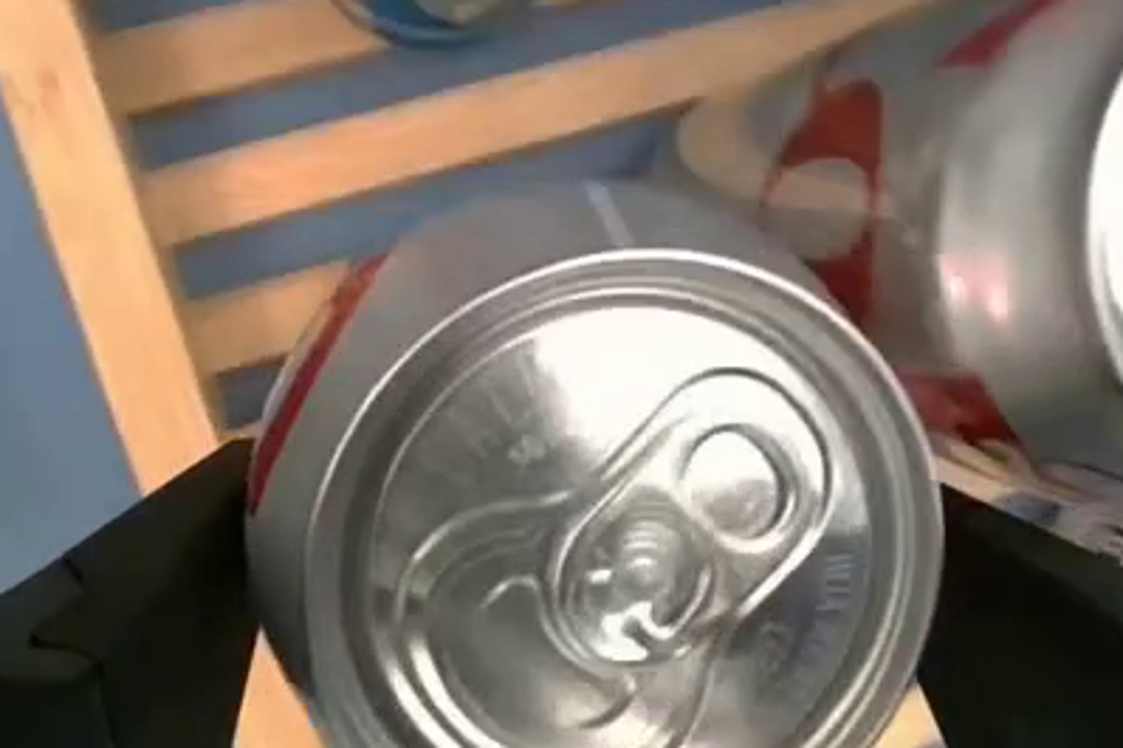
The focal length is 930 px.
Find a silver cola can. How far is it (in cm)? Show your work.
Position in the image: (596, 537)
Opposite edges: (252, 517), (938, 527)
Apparent size = sqrt((938 - 252)^2 + (527 - 517)^2) = 686 px
Actual size: about 5.7 cm
Depth = focal length * actual size / apparent size = 930 * 5.7 / 686 = 7.7 cm
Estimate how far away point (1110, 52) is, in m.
0.080
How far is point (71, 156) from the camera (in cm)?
16.8
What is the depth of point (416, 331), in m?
0.070
